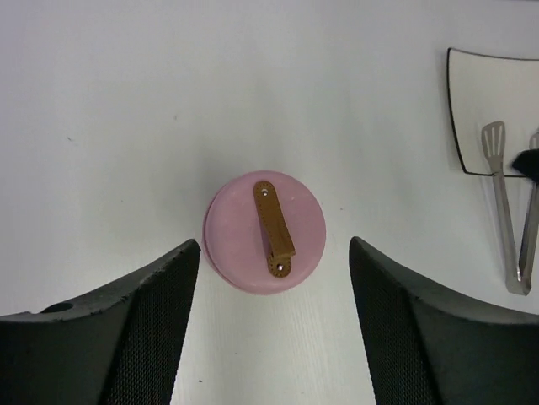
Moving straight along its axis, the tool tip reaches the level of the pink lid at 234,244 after sixty-six millimetres.
